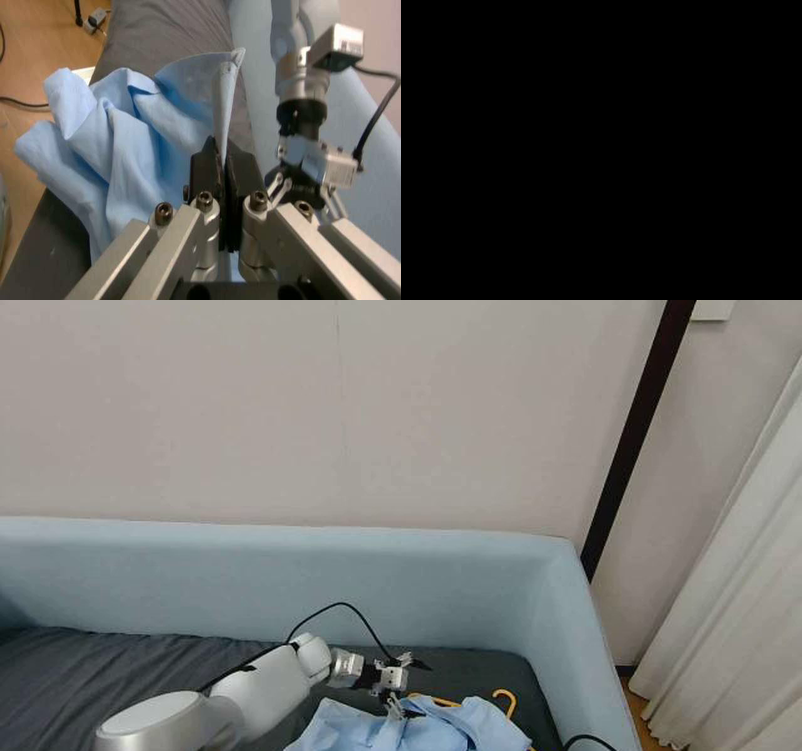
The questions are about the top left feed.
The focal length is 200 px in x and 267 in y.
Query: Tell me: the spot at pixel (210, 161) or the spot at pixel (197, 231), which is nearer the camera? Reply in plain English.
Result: From the camera's viewpoint, the closer of the spot at pixel (210, 161) and the spot at pixel (197, 231) is the spot at pixel (197, 231).
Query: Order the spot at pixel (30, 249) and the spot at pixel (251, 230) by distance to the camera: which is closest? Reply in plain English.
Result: Of the spot at pixel (30, 249) and the spot at pixel (251, 230), nearest the camera position is the spot at pixel (251, 230).
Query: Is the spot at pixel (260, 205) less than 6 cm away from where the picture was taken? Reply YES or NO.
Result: NO
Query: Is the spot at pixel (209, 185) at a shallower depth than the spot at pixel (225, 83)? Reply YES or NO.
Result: YES
